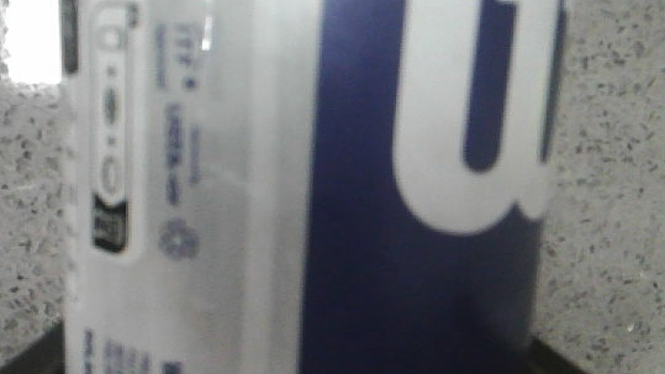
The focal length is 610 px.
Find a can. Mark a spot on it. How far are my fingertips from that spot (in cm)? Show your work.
Where the fingertips would meet: at (297, 336), depth ≈ 11.7 cm
Can: at (312, 72), depth ≈ 6.0 cm
Ahead = object depth - fingertip depth = 6.0 - 11.7 = -5.7 cm
Right of the fingertips ≈ 0.0 cm
Down from the fingertips ≈ -4.2 cm
Straight-line distance = √(ahead² + right² + down²) = √((-5.7)² + 0.0² + (-4.2)²) = 7.1 cm
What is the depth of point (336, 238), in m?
0.063
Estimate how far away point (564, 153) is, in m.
0.160
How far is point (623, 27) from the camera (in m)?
0.154
